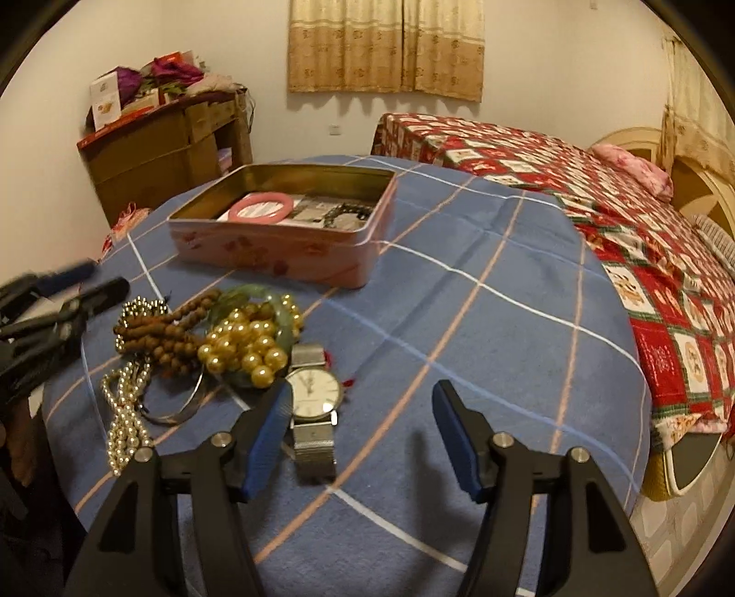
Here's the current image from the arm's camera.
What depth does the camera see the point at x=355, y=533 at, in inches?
I'd say 3.7 inches.

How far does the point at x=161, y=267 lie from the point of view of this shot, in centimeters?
About 23.5 centimeters from the camera.

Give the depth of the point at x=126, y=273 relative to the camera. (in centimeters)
Somewhere near 22.4 centimeters.

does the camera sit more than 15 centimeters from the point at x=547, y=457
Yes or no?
No

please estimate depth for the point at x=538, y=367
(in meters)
I'd estimate 0.154 meters.

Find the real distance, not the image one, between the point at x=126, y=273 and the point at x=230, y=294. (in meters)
0.180 meters or so.

